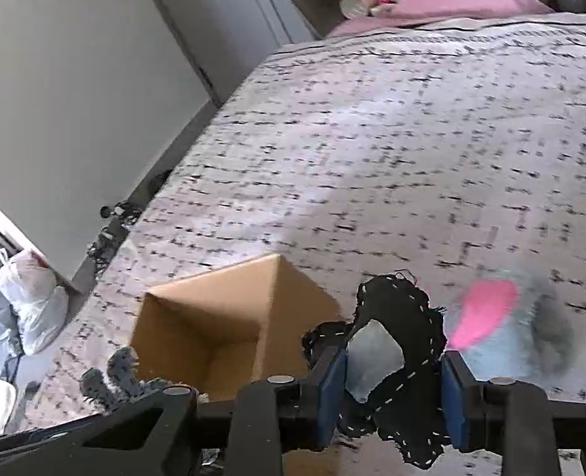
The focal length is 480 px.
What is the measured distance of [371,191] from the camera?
0.478 metres

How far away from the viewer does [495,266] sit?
1.135 ft

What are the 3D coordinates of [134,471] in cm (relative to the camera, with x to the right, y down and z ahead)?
(-2.5, 3.3, 6.2)

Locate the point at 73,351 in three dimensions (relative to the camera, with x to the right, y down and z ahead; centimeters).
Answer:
(-28.3, 13.9, 55.3)

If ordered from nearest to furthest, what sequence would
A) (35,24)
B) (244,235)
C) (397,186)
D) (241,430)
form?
(241,430), (397,186), (244,235), (35,24)

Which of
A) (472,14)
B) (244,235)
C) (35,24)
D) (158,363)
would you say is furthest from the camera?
(35,24)

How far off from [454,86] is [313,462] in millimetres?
449

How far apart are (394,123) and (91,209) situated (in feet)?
4.236

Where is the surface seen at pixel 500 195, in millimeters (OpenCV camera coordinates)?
(177, -38, 386)

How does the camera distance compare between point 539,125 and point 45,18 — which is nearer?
point 539,125

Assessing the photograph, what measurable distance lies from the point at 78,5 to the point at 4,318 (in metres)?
1.059

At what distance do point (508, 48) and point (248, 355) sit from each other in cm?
47.1

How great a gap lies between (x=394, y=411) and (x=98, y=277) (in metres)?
1.426

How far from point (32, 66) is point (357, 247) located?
1359 millimetres

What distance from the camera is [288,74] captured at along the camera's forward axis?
743 mm

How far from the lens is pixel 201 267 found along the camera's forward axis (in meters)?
0.540

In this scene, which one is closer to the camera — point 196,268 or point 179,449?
point 179,449

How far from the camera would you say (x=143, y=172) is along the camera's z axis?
5.556 ft

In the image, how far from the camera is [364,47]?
68.0 cm

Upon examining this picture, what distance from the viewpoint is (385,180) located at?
18.91 inches

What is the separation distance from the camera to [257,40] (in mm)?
1540

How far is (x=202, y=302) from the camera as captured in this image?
1.290ft
